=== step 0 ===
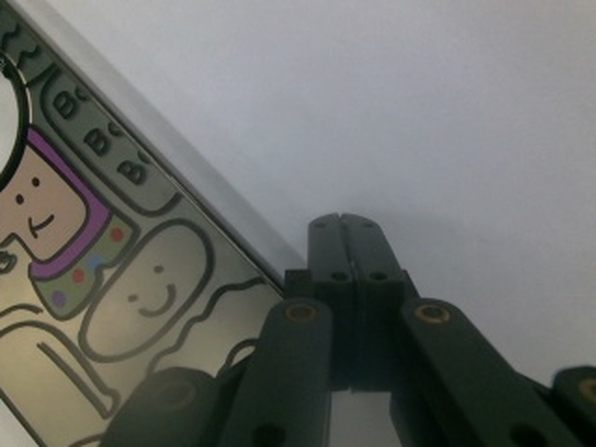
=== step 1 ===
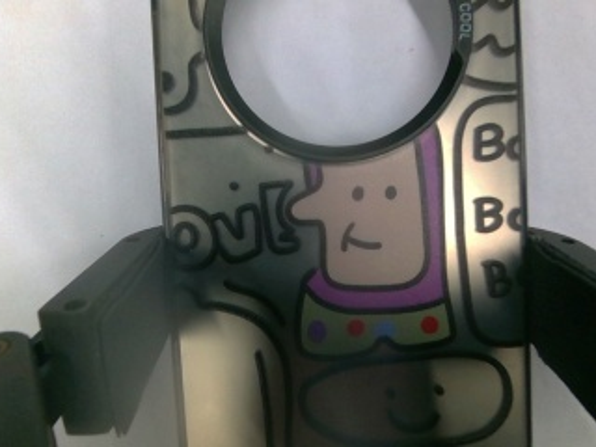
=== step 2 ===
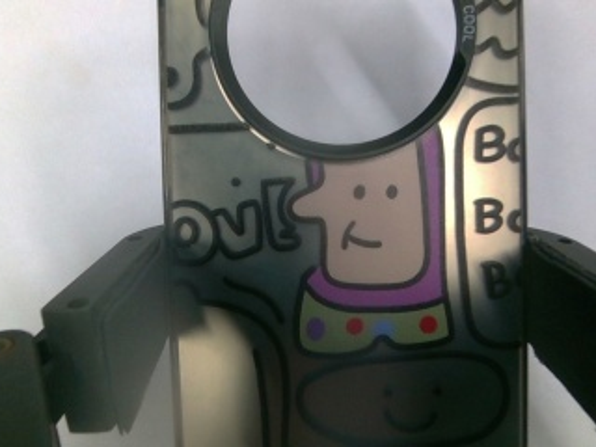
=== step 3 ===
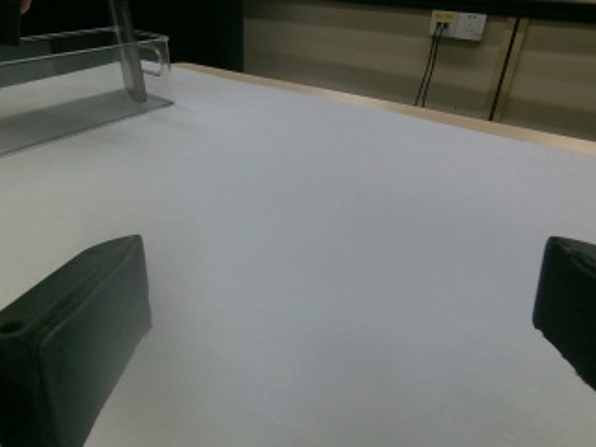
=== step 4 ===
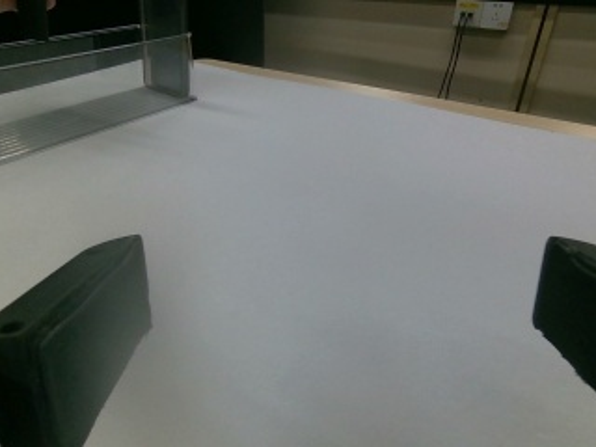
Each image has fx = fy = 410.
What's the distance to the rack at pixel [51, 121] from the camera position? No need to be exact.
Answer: roughly 360 millimeters
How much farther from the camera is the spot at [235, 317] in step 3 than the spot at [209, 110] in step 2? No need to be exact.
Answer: 124 millimeters
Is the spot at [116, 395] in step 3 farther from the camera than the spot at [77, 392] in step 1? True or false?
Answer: true
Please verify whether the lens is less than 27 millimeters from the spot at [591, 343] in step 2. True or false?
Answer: false
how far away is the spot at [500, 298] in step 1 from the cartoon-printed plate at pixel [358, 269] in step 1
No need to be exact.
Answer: roughly 28 millimeters
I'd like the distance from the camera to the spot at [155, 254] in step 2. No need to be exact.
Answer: roughly 79 millimeters
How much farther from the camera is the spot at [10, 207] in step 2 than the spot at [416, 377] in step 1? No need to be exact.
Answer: 53 millimeters
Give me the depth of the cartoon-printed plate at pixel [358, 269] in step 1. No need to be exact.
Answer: roughly 77 millimeters
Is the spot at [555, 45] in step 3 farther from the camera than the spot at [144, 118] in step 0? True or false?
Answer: true
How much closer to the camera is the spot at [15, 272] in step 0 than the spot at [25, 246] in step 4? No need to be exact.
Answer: 134 millimeters
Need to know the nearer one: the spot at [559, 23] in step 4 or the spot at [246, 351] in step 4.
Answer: the spot at [246, 351] in step 4
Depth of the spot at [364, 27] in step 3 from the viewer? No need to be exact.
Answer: roughly 1487 millimeters
